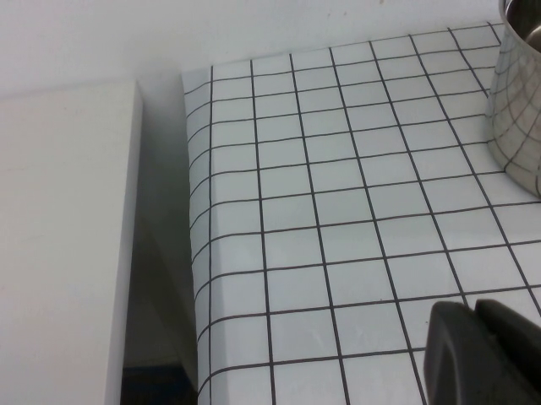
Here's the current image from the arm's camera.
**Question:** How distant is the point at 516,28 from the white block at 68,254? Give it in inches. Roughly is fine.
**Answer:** 18 in.

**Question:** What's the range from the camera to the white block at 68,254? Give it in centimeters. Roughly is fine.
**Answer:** 45 cm.

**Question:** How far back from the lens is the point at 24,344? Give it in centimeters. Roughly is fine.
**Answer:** 39 cm.

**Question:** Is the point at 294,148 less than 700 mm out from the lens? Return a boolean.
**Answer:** True

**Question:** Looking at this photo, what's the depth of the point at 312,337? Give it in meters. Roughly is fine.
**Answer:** 0.37 m.

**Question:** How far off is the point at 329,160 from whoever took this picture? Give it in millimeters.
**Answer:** 489 mm.

